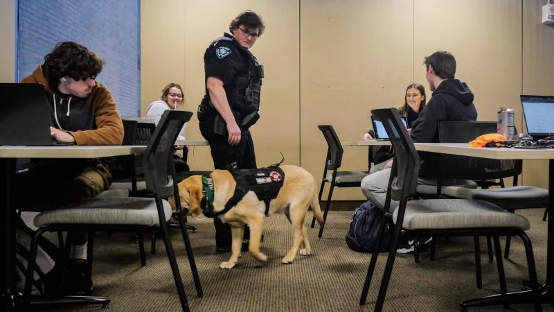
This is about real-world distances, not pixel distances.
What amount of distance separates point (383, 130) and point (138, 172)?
1.93 meters

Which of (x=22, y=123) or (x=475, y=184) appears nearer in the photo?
(x=22, y=123)

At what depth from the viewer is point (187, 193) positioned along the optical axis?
216cm

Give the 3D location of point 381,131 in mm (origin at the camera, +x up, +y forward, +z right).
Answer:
(202, 3559, 860)

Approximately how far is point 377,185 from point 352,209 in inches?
93.6

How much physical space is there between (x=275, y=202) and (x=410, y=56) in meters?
2.96

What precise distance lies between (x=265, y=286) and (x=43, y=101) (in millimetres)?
1258

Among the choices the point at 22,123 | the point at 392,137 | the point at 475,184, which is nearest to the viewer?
the point at 22,123

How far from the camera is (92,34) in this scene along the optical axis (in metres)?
3.58

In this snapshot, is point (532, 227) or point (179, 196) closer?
point (179, 196)

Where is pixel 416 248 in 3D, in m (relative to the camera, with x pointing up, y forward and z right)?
(-0.52, 2.45, 0.79)

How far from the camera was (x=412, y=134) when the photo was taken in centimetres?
251

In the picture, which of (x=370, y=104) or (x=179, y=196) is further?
(x=370, y=104)

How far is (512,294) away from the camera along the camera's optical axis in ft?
5.74

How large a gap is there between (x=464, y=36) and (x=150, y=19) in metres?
3.37

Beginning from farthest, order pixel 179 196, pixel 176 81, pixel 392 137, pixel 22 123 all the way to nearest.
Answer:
pixel 176 81 → pixel 179 196 → pixel 392 137 → pixel 22 123

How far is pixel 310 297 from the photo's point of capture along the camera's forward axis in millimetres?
1921

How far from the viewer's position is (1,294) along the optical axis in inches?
60.5

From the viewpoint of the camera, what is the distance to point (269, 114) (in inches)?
181

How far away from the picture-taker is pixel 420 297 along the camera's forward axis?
6.29ft

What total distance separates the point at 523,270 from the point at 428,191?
0.64 metres

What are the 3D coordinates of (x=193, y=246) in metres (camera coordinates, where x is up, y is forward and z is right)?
(-0.61, 2.92, -0.56)

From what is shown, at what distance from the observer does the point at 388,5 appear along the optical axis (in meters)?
4.62
